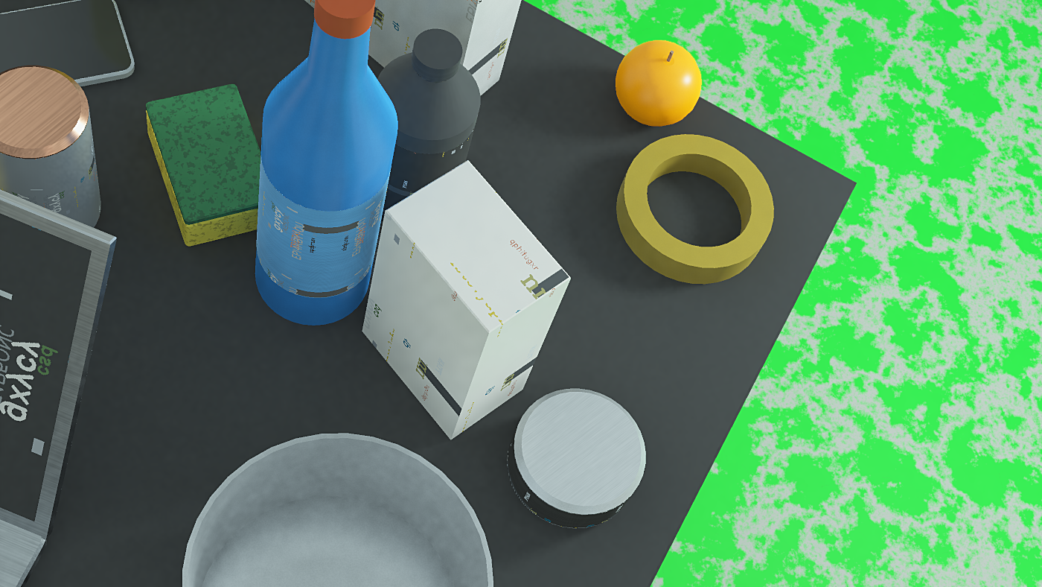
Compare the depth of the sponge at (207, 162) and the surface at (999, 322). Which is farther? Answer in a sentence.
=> Given the sponge at (207, 162) and the surface at (999, 322), the farther one from the lens is the surface at (999, 322).
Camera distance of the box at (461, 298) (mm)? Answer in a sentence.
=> The depth at the box at (461, 298) is 869 millimetres.
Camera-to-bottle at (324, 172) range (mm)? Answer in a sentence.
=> In camera coordinates, the bottle at (324, 172) has a depth of 857 millimetres.
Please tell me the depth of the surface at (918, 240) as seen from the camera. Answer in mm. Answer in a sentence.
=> The surface at (918, 240) appears at a camera distance of 1939 millimetres.
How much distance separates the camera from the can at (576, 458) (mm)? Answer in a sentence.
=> The distance between the camera and the can at (576, 458) comes out to 974 millimetres.
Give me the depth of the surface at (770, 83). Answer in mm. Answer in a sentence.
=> In camera coordinates, the surface at (770, 83) has a depth of 2012 millimetres.
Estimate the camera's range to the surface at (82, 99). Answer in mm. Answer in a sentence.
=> From where the picture was taken, the surface at (82, 99) is about 931 millimetres away.
